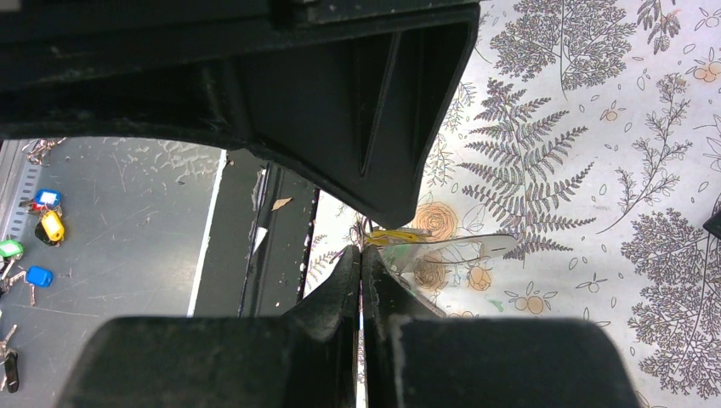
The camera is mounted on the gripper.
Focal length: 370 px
Prompt: depth from camera for the surface at (337,234)
In inches, please. Digits only.
Response: 13.5

Prompt: Depth to the surface at (160,93), please. In inches, please. Digits only.
Response: 2.8

Prompt: how far away is the surface at (234,53) from the camera in this shot
In inches, please. Digits only.
Response: 2.5

Prompt: What's the depth of the surface at (338,100) in this frame? In inches, please. Digits only.
Response: 3.9

Prompt: So how far away from us is the surface at (154,185) in this picture? In inches, please. Digits only.
Response: 17.4

Prompt: For this image, determine the depth of the surface at (553,136). In inches, please. Digits only.
Response: 11.5

Prompt: What is the depth value of the surface at (533,173)? In inches, please. Digits only.
Response: 11.5

